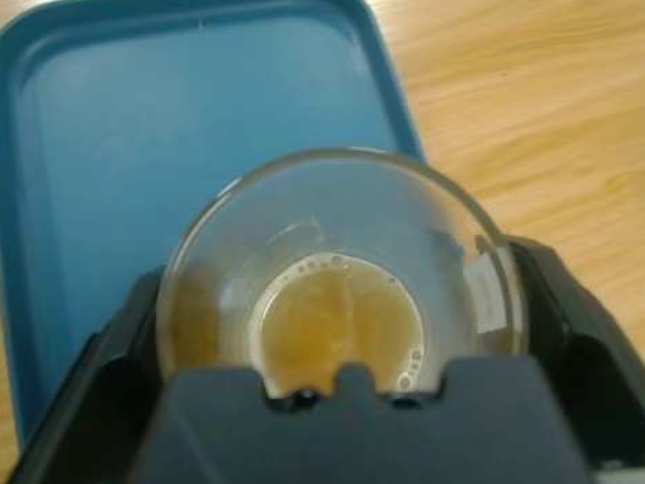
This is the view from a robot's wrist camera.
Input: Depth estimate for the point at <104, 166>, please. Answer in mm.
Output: 179
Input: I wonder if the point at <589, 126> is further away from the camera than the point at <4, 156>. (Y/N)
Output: Y
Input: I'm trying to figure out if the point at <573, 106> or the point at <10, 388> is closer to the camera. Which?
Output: point at <10, 388>
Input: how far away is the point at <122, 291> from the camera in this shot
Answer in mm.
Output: 162
